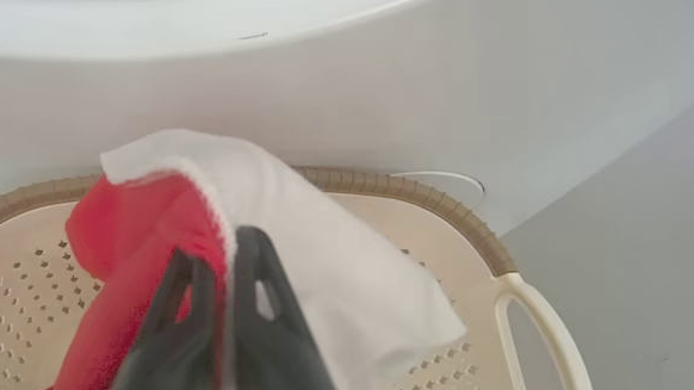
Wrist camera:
> What's the distance from my viewpoint to the spot at pixel column 581, row 206 in inches? Reply in plain English.
It's 21.3 inches away.
> Say the depth of the spot at pixel column 295, row 36. [inches] Reply in plain English.
Maybe 8.4 inches.
> How far apart are the spot at pixel column 665, row 333 and the spot at pixel column 295, row 36 in real space, point to point in inches? Reply in plain English.
Straight line: 17.0 inches.
> Along the viewing direction, how far away is the spot at pixel column 225, row 76 in inches? Reply in plain English.
Its depth is about 9.1 inches.
> Give me the depth of the spot at pixel column 199, row 8. [inches] Reply in plain English.
Maybe 8.1 inches.
> If I'm looking through this camera, how far away is the spot at pixel column 677, row 221 in inches? Reply in plain English.
22.2 inches or so.
